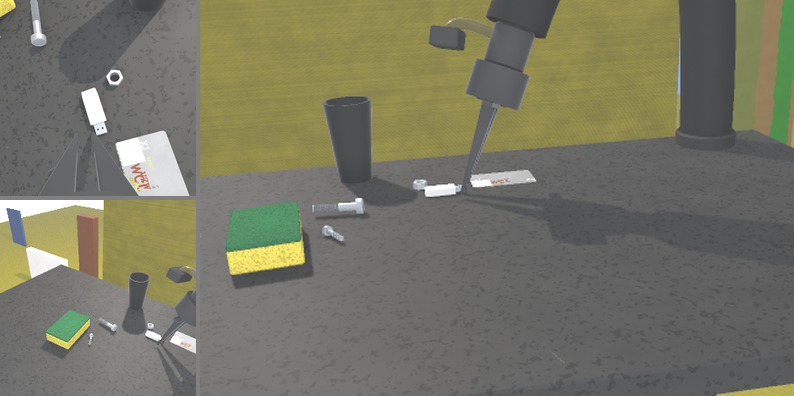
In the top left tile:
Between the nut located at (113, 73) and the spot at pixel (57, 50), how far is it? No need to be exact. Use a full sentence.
A string stretched from the spot at pixel (57, 50) to the nut located at (113, 73) would measure 3 in.
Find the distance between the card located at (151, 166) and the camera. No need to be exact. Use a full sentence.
From where the picture was taken, the card located at (151, 166) is about 6 in away.
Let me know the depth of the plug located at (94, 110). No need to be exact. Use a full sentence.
The camera sees the plug located at (94, 110) at a depth of 7 in.
